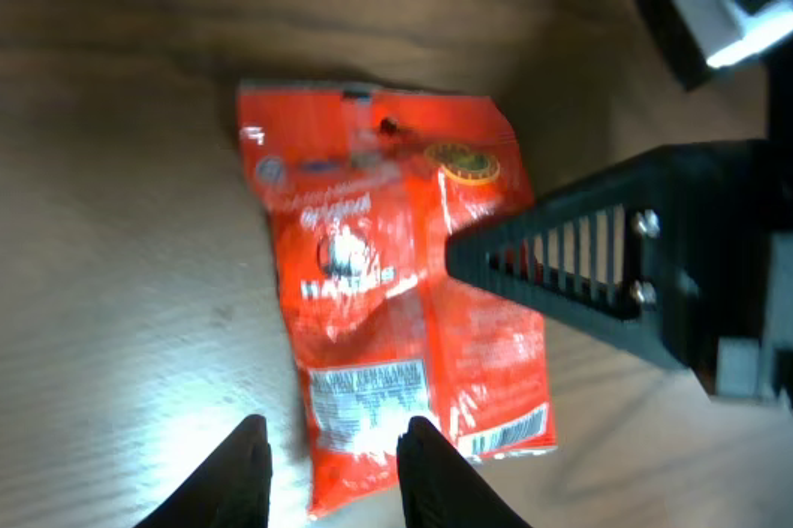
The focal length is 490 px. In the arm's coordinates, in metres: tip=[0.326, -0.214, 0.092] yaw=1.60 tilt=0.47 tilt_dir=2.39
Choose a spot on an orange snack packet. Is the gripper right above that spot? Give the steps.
Orange snack packet: at (382, 165)
Spot straight below the gripper: (239, 324)
Offset right in the image ~ 0.047 m
Offset up in the image ~ 0.062 m
Image right, in the arm's axes = (cos(yaw), sin(yaw)) = (cos(1.60), sin(1.60)) = (-0.029, 1.000)
Image up, in the arm's axes = (-sin(yaw), cos(yaw)) = (-1.000, -0.029)
Move = offset right * image right + offset up * image up = 0.047 * (-0.029, 1.000) + 0.062 * (-1.000, -0.029) = (-0.063, 0.045) m
Goal = tip + move = (0.326, -0.214) + (-0.063, 0.045) = (0.263, -0.169) m
Distance to move = sqrt((-0.063)**2 + 0.045**2) = 0.077 m
Lined up (within 0.02 m)? 0.077 >= 0.02, so no
